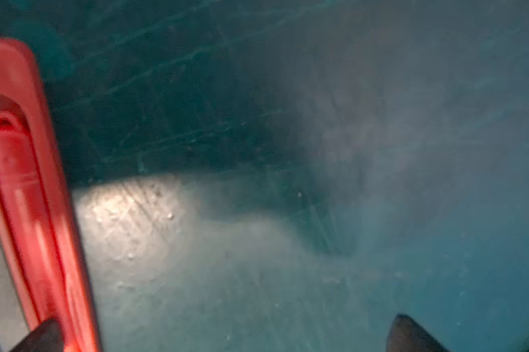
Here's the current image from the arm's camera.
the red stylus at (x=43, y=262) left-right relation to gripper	left
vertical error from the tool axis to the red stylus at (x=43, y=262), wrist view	up by 0.024 m
